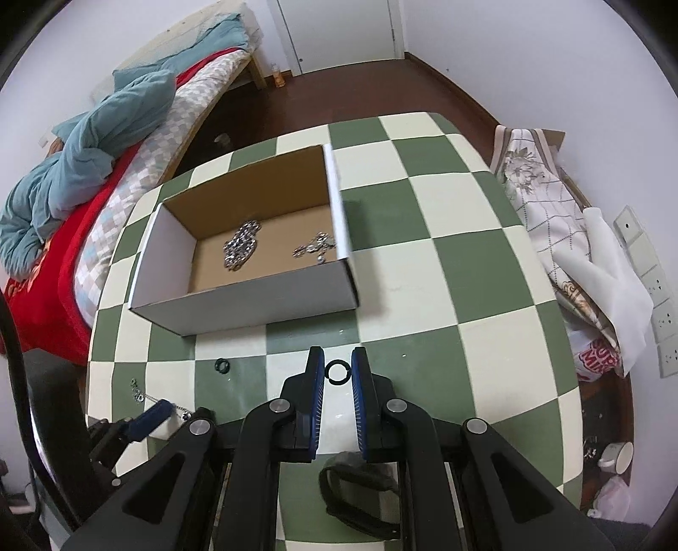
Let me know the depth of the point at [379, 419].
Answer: About 0.069 metres from the camera.
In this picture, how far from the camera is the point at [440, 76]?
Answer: Around 1.179 metres.
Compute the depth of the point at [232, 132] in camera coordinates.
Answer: Close to 1.331 metres.
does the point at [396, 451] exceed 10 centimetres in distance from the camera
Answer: Nope.
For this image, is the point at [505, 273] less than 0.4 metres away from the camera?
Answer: Yep.
